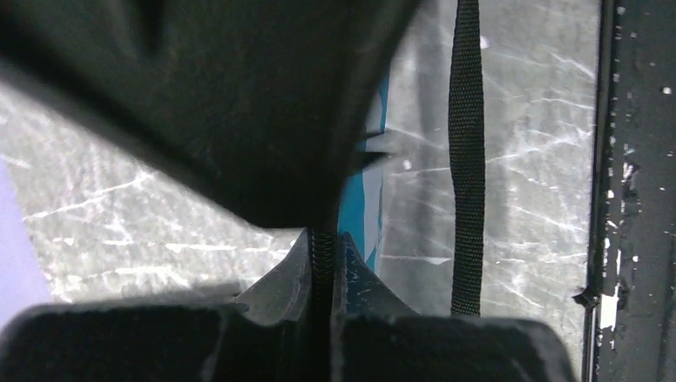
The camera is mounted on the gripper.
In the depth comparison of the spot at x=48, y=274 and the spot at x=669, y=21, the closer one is the spot at x=669, y=21.
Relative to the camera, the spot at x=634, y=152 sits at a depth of 250 mm.
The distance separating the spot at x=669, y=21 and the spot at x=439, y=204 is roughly 187 mm.
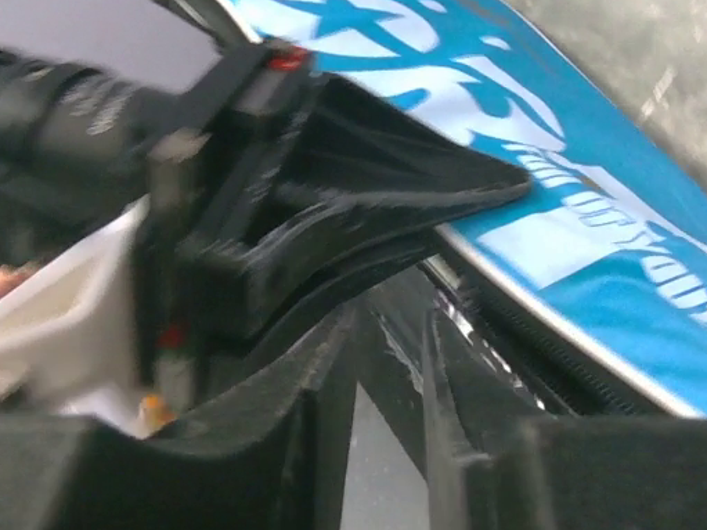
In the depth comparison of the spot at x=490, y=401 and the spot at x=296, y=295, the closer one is the spot at x=490, y=401.
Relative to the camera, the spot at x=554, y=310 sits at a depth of 174 mm.
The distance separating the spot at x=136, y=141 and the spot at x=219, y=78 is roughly 30 mm.
